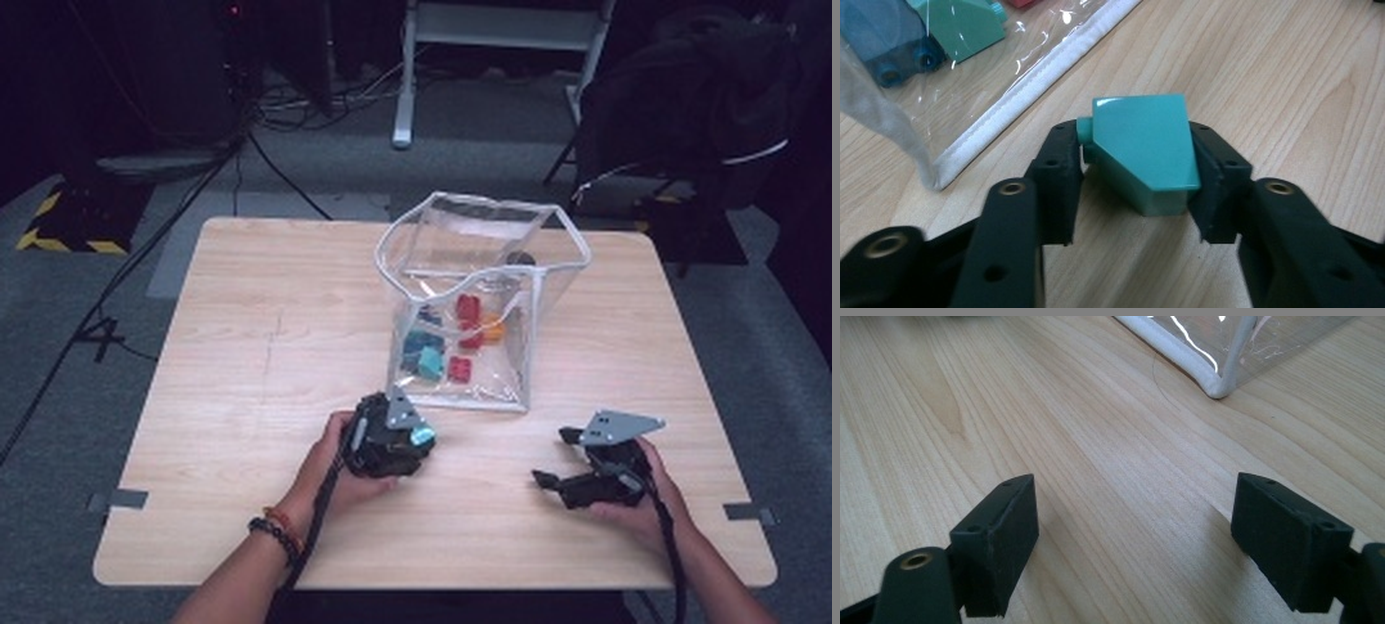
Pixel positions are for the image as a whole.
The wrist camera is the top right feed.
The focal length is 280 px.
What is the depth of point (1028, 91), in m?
0.12
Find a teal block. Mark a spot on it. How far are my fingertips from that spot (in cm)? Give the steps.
Where the fingertips would meet: pixel (1125, 142), depth ≈ 10.8 cm
Teal block: pixel (1142, 150), depth ≈ 7.8 cm
Ahead = object depth - fingertip depth = 7.8 - 10.8 = -3.0 cm
Right of the fingertips ≈ 0.4 cm
Down from the fingertips ≈ 0.4 cm
Straight-line distance = sqrt(ahead^2 + right^2 + down^2) = sqrt((-3.0)^2 + 0.4^2 + 0.4^2) = 3.1 cm
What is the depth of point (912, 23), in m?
0.12
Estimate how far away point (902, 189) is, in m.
0.11
